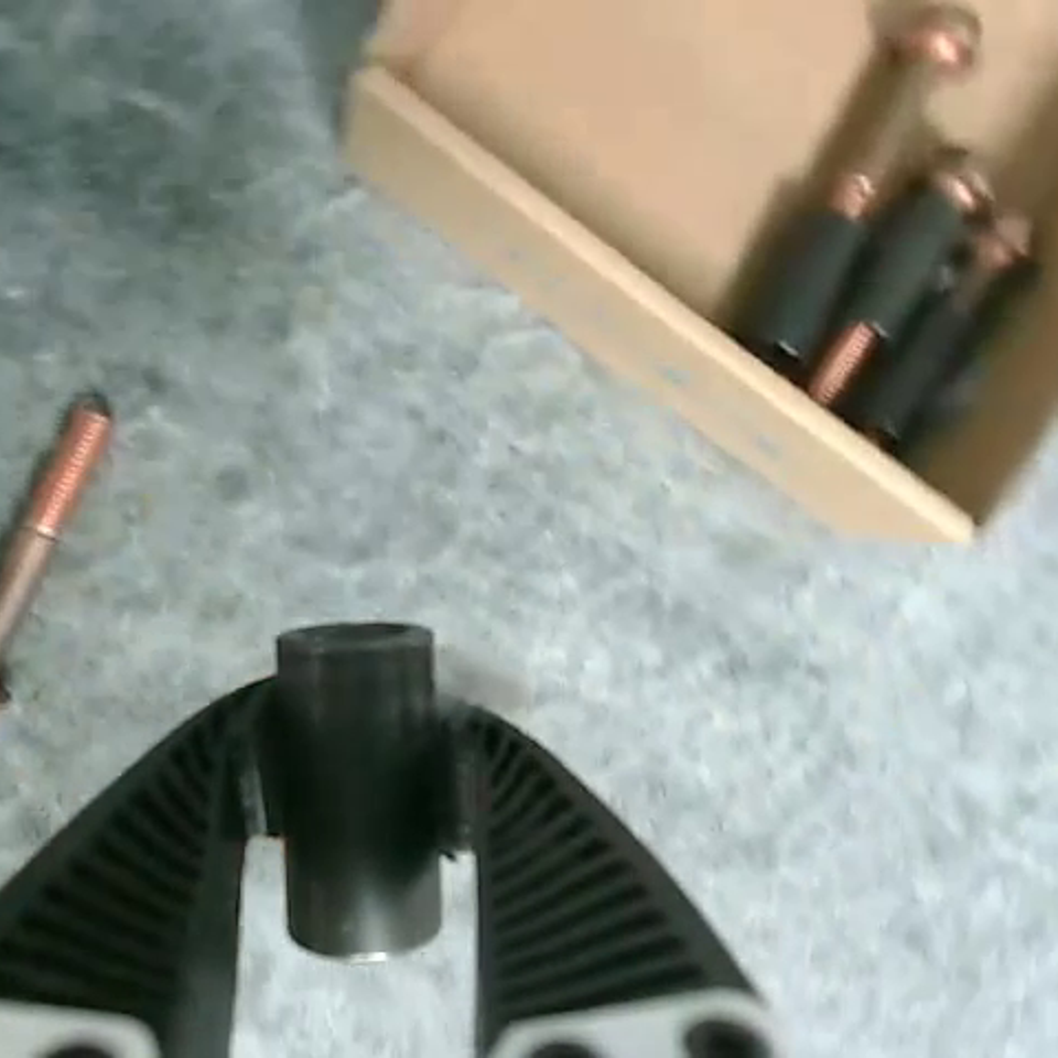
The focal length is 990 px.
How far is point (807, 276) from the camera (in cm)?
23.0
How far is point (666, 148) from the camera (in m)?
0.239
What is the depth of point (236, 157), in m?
0.225
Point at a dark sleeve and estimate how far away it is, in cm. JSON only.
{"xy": [353, 827], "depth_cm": 10.8}
